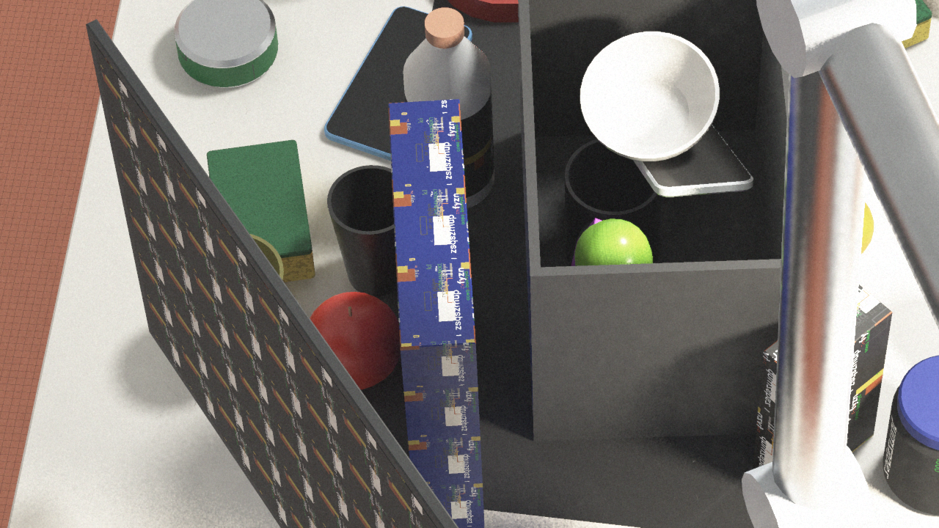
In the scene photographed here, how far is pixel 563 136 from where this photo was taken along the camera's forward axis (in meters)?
2.461

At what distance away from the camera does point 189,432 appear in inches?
90.89

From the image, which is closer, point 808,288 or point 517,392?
point 808,288

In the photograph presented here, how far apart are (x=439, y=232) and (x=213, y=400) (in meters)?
0.200

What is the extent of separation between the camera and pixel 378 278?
2.351 m

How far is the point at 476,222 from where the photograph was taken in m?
2.416

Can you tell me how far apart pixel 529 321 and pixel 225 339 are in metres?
0.399

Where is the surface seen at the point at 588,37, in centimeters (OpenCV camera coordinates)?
(9.4, -17.9, 235.8)

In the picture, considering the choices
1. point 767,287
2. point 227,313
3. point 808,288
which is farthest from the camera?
point 767,287

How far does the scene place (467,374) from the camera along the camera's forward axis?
2.051 m

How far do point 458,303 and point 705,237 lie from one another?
41.1 cm

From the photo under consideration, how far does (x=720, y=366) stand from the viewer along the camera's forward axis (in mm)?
2215

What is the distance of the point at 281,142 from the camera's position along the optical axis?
2419 mm

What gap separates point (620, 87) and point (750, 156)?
18.2 cm

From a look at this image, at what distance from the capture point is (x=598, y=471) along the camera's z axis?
227.7cm

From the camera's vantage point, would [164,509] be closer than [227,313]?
No

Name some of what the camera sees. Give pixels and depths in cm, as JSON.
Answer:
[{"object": "bowl", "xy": [650, 96], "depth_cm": 230.6}, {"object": "cup", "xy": [365, 227], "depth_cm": 237.8}]

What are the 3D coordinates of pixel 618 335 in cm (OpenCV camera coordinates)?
(10.9, 5.2, 217.8)
